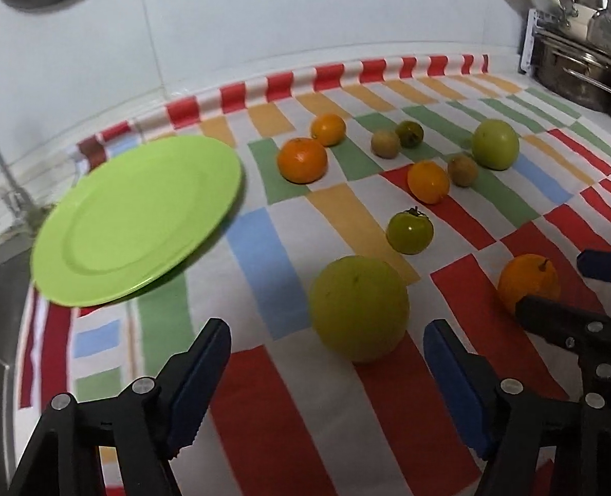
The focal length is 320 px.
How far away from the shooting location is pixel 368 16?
0.378m

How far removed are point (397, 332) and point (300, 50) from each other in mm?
414

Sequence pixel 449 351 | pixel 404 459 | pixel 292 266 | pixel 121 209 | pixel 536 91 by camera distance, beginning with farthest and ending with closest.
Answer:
1. pixel 536 91
2. pixel 121 209
3. pixel 292 266
4. pixel 404 459
5. pixel 449 351

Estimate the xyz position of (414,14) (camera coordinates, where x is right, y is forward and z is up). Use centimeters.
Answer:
(17.3, 39.1, 38.5)

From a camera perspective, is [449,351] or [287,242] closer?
[449,351]

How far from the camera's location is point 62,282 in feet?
0.634

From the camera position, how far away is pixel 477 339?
0.153 metres

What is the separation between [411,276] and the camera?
18.9cm

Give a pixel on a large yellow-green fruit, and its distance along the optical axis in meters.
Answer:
(358, 308), 0.130 meters

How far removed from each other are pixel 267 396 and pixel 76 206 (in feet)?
0.922

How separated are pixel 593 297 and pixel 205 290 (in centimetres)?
27.2

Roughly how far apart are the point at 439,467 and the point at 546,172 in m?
0.300

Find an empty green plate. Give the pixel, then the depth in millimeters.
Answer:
(135, 220), 251 millimeters

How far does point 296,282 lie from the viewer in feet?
0.641

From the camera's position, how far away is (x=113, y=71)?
1.013ft

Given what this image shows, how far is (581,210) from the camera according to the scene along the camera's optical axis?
210mm

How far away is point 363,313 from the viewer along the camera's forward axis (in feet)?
0.425

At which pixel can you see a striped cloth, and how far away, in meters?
[278,405], 0.144 meters

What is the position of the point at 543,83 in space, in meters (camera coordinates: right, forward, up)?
(0.508, 0.467, 0.356)
